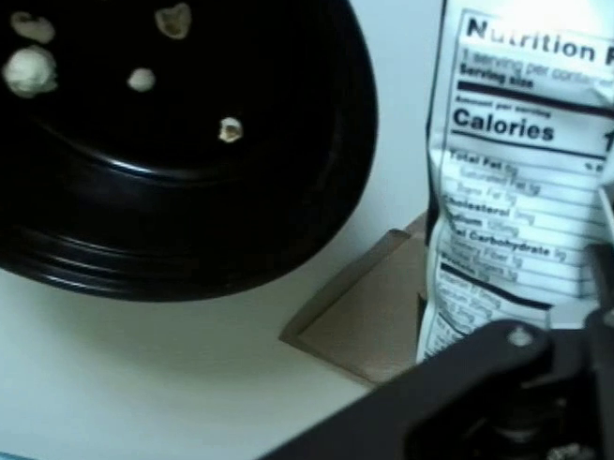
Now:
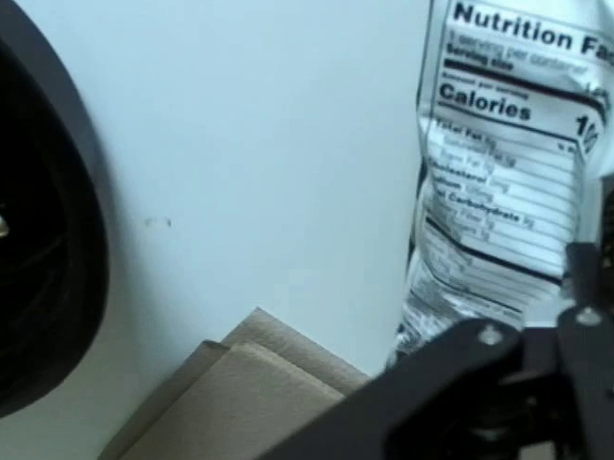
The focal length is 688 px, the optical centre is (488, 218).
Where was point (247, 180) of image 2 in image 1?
hidden
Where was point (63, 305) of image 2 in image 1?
[323, 193]
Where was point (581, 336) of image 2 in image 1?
on the gripper
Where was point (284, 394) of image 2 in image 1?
hidden
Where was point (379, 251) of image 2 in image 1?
hidden
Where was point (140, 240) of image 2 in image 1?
hidden
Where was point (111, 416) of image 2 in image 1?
[297, 297]
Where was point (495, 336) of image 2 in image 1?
on the gripper
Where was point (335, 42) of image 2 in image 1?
out of view
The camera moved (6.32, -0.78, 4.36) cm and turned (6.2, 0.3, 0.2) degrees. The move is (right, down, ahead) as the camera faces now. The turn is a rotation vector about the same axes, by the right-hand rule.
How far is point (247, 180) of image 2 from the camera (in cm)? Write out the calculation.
In image 1: hidden, so can't triangulate
Estimated depth ≈ 22.9 cm
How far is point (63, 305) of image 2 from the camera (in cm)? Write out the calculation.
In image 1: (323, 193)
Lens distortion: small
With the camera's turn undone = (323, 193) rotated by (-6.2, -0.3, -0.2) degrees = (319, 268)
Parallax in x = 319 - 63 = 256 px
Pixels from centre = 319 - 488 = -169 px
Depth = (focal length * move right - pixels from centre * move ahead) / parallax = (688 * 6.32 - (-169) * 4.36) / 256 = (4348.16 - (-736.84)) / 256 = 5085 / 256 = 19.9 cm
